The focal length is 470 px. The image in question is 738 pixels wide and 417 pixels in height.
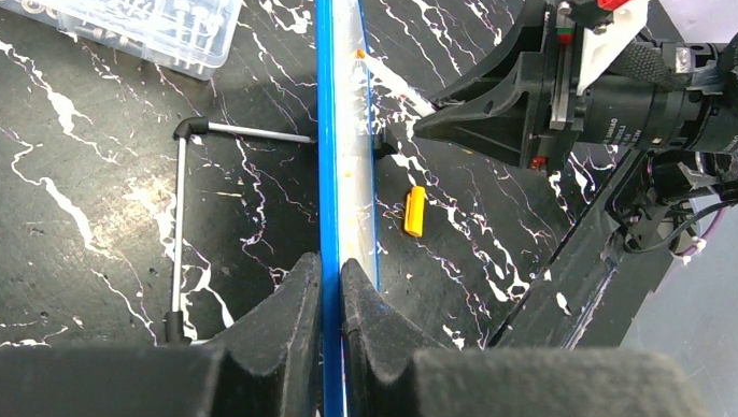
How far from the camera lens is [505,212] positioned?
0.454 meters

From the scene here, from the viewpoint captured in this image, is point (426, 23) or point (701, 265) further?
point (701, 265)

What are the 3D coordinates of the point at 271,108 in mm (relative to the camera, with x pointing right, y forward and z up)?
(-75, 354, 78)

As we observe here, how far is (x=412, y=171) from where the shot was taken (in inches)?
16.11

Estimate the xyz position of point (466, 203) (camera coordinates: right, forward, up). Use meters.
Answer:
(0.088, 0.432, 0.004)

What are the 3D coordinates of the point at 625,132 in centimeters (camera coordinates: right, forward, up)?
(13.8, 25.9, 4.1)

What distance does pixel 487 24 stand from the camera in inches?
19.42

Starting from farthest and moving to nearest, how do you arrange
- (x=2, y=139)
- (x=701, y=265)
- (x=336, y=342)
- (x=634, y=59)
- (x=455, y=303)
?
(x=701, y=265) → (x=455, y=303) → (x=2, y=139) → (x=634, y=59) → (x=336, y=342)

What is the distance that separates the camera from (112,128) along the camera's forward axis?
0.294 meters

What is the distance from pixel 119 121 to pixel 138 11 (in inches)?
3.06

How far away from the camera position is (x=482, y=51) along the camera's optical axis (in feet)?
1.580

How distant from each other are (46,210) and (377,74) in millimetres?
274

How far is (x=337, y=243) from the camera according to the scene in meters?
0.142

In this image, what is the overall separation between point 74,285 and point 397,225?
23.8 centimetres

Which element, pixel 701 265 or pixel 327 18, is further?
pixel 701 265

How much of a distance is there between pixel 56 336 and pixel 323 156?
0.222 m

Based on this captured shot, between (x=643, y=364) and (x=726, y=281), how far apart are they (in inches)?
29.20

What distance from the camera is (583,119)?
26.1 centimetres

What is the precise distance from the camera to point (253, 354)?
7.0 cm

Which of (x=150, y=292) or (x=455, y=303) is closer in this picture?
(x=150, y=292)

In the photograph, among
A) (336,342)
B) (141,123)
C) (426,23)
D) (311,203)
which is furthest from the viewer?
(426,23)

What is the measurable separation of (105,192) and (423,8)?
33.2 cm

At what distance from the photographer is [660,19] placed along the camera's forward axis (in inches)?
26.53
